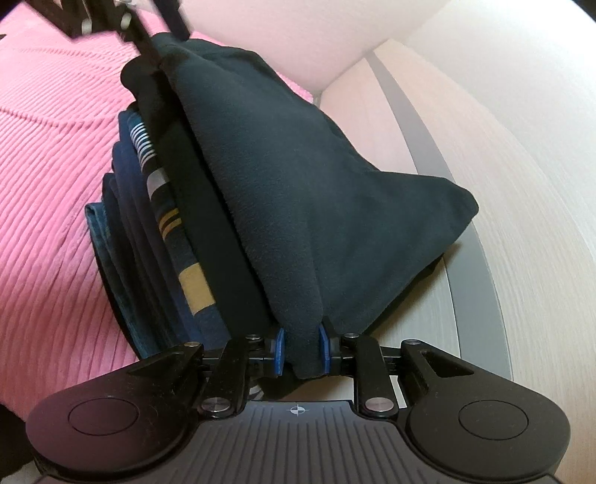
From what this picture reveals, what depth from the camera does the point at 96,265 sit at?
0.36m

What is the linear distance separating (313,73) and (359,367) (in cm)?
154.5

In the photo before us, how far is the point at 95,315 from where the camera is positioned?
33.1 cm

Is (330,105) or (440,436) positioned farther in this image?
(330,105)

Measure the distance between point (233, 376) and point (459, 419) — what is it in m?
0.06

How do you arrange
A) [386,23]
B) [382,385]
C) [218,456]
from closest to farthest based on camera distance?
[218,456] < [382,385] < [386,23]

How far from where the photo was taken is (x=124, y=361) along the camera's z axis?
32.7 cm

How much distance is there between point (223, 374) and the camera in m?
0.07

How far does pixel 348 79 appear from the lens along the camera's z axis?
3.519 feet

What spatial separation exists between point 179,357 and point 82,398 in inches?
1.39

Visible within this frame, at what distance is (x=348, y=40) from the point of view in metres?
1.07

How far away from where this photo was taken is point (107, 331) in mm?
332

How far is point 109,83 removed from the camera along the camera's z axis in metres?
0.56

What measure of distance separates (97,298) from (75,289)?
42mm

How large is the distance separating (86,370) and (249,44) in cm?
153.0

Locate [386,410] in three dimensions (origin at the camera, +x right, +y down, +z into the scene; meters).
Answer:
(0.022, 0.038, 0.056)

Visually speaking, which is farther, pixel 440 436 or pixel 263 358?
pixel 263 358

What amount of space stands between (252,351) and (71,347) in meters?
0.38

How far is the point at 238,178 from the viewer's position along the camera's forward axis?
0.406 ft

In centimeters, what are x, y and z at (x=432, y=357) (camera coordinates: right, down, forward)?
(4.4, 3.4, 7.7)

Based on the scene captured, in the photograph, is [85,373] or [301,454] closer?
[301,454]

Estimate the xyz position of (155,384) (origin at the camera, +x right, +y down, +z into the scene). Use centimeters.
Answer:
(-3.7, 3.5, 6.1)

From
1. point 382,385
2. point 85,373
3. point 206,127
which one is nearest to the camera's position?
point 382,385
